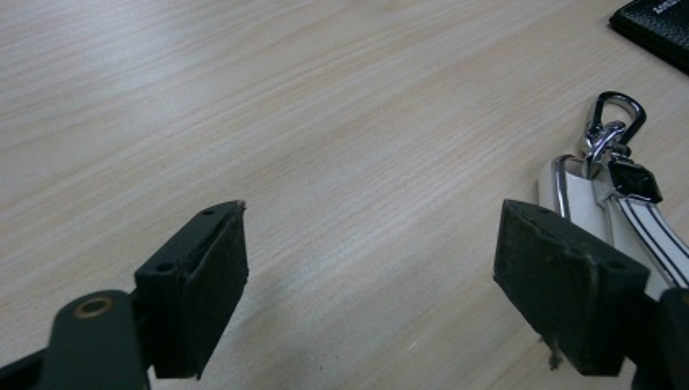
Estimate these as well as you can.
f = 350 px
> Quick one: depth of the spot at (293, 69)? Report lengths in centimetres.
17 cm
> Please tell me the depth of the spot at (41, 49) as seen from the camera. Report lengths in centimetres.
17 cm
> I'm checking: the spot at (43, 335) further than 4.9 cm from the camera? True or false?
true
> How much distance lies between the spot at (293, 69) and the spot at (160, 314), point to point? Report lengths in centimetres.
14 cm
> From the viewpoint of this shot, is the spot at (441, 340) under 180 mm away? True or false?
true
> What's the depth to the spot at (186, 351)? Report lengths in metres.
0.06 m
